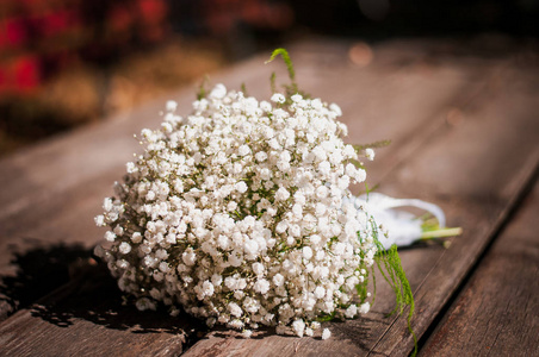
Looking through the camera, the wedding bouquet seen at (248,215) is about 51.5 cm away.
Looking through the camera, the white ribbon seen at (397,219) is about 68.4 cm away.
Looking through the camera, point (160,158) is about 54.6 cm away.
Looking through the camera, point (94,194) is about 79.7 cm away.
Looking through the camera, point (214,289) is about 52.1 cm away.
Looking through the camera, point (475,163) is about 84.0 cm away.
